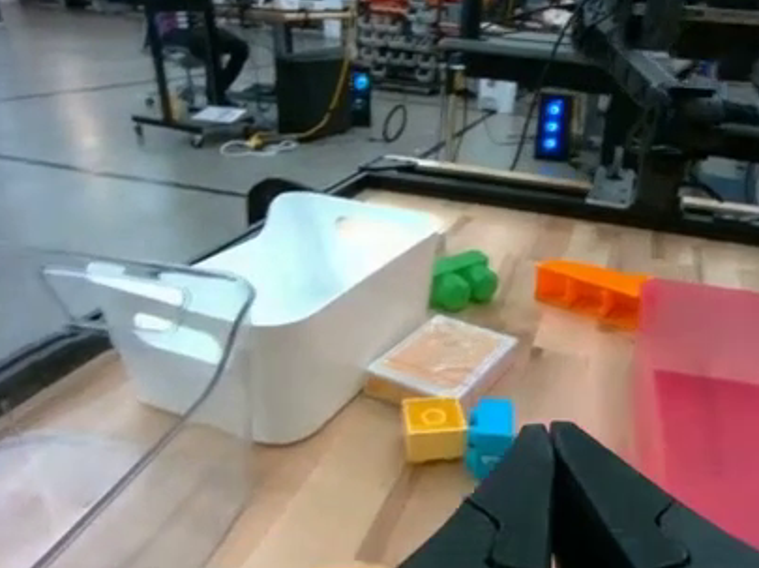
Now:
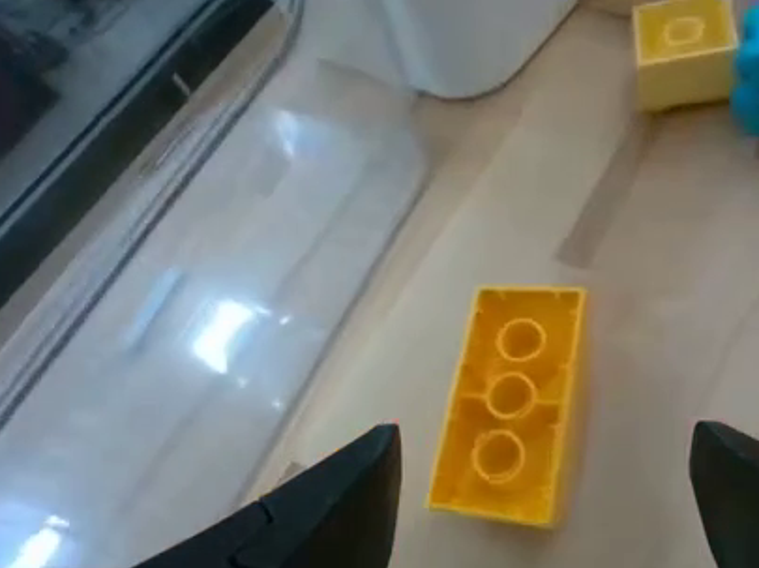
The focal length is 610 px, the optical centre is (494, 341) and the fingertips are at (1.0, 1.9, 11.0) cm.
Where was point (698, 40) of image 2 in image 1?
[443, 422]
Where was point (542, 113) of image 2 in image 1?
[337, 458]
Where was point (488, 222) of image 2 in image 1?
[298, 536]
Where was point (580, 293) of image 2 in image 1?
out of view
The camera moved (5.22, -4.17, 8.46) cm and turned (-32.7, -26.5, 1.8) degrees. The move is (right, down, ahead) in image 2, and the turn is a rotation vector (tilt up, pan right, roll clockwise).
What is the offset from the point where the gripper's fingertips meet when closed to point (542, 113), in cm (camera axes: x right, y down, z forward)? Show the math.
Match in image 1: (337, 458)
Lens distortion: small
Without the rotation = (337, 458) rotated by (32.7, 26.5, -1.8) degrees = (630, 90)
Parallax in x = 630 − 542 = 88 px
Pixels from centre = 630 − 494 = 136 px
Depth = (focal length × move right − pixels from centre × move ahead) ÷ parallax = (610 × 5.22 − 136 × 8.46) ÷ 88 = (3184.2 − 1150.56) ÷ 88 = 2033.64 ÷ 88 = 23.1 cm
Right of the camera = (x − centre x) × depth ÷ focal length = (542 − 494) × 23.1 ÷ 610 = 1.8 cm
Down from the camera = (y − centre y) × depth ÷ focal length = (113 − 341) × 23.1 ÷ 610 = -8.6 cm
From the fingertips = (right, down, depth) − fingertips = (1.8, -8.6, 23.1) − (1.0, 1.9, 11.0) = (0.8, -10.5, 12.1) cm
Between the fingers? no
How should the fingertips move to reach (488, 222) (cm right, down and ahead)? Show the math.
Match in image 1: (298, 536)
Lens distortion: small
Without the rotation = (298, 536) rotated by (32.7, 26.5, -1.8) degrees = (596, 172)
Parallax in x = 596 − 488 = 108 px
Pixels from centre = 596 − 494 = 102 px
Depth = (focal length × move right − pixels from centre × move ahead) ÷ parallax = (610 × 5.22 − 102 × 8.46) ÷ 108 = (3184.2 − 862.92) ÷ 108 = 2321.28 ÷ 108 = 21.5 cm
Right of the camera = (x − centre x) × depth ÷ focal length = (488 − 494) × 21.5 ÷ 610 = -0.2 cm
Down from the camera = (y − centre y) × depth ÷ focal length = (222 − 341) × 21.5 ÷ 610 = -4.2 cm
From the fingertips = (right, down, depth) − fingertips = (-0.2, -4.2, 21.5) − (1.0, 1.9, 11.0) = (-1.2, -6.1, 10.5) cm
Between the fingers? no
